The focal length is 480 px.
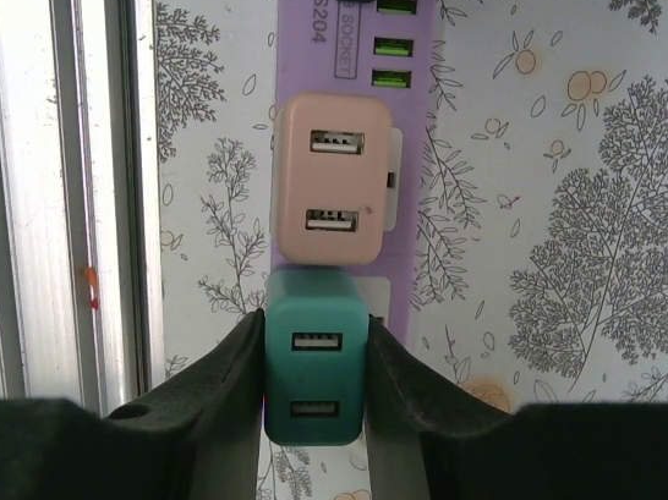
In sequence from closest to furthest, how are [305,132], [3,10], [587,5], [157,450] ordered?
[157,450] → [305,132] → [3,10] → [587,5]

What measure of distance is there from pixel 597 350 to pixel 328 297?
0.157 metres

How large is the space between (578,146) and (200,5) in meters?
0.154

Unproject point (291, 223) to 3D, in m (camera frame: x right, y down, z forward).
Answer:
(-0.010, -0.006, 0.113)

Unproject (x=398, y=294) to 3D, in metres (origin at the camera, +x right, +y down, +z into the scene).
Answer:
(0.022, 0.015, 0.165)

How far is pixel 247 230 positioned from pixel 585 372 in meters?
0.161

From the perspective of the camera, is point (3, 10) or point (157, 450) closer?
point (157, 450)

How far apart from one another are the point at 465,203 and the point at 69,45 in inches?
6.24

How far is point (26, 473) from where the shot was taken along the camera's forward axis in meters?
0.031

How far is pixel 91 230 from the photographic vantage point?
0.181 meters

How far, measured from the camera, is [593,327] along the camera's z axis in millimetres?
212

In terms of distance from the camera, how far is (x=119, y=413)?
72mm

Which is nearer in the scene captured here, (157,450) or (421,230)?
(157,450)

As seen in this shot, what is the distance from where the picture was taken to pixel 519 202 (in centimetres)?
19.7

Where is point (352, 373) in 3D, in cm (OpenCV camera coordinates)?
(0.5, 3.0, 11.7)

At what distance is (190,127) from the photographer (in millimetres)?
177

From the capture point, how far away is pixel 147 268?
187mm

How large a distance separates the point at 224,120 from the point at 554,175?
0.132 m

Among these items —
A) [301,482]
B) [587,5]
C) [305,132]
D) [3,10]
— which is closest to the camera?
[305,132]

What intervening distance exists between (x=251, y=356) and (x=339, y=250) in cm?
3.2

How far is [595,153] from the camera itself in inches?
7.77

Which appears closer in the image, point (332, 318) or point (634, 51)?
point (332, 318)

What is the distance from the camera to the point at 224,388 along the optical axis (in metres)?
0.086
